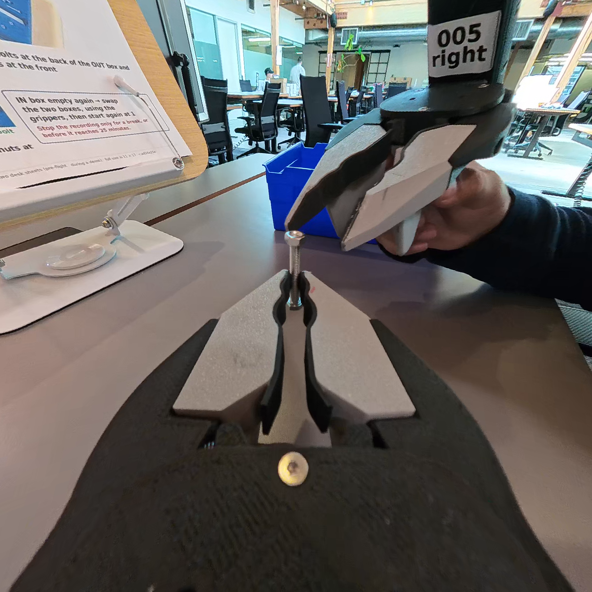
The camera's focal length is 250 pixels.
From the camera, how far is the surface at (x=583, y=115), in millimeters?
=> 4584 millimeters
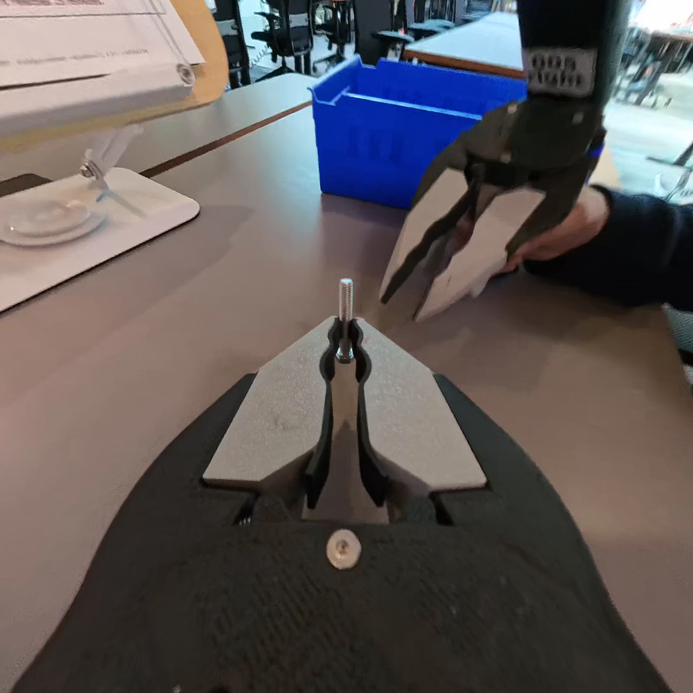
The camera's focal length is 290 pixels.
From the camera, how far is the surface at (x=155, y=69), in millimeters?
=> 201 millimeters
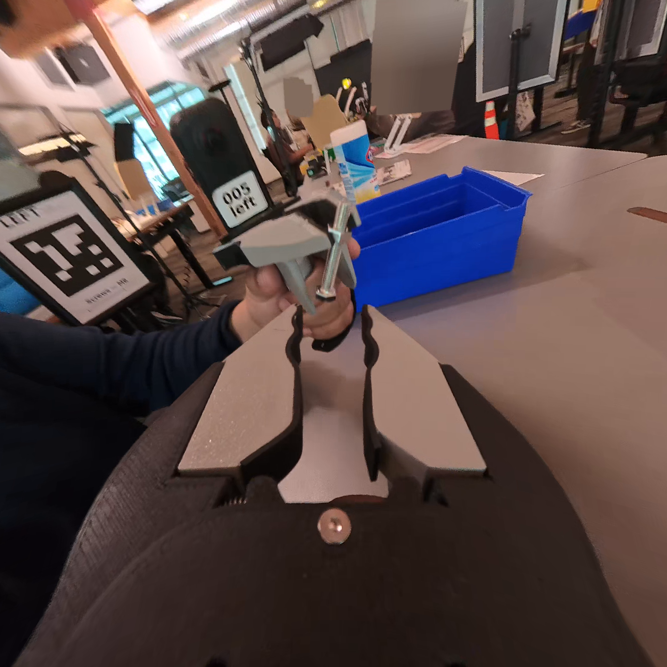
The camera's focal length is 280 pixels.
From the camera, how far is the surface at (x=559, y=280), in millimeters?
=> 345 millimeters
